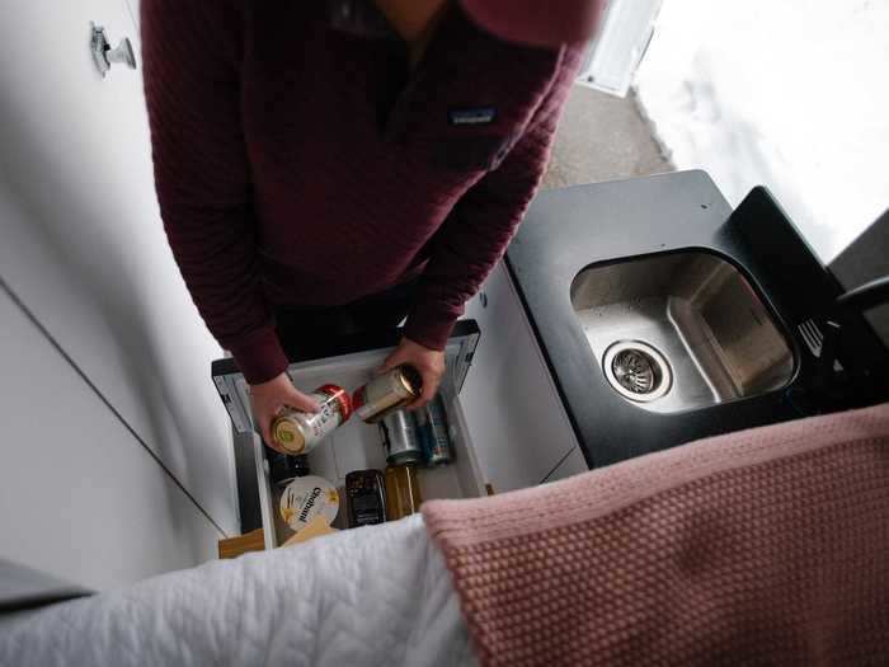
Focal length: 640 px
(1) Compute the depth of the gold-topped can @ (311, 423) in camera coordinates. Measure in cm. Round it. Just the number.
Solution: 80
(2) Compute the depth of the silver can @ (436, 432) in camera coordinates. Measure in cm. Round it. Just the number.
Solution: 93
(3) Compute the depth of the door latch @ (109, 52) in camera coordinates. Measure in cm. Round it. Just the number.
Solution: 75
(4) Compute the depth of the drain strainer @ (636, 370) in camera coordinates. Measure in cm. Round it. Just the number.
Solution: 104
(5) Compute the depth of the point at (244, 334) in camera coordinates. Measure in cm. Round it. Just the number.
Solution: 70
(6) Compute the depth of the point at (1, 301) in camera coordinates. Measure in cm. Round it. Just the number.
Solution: 51
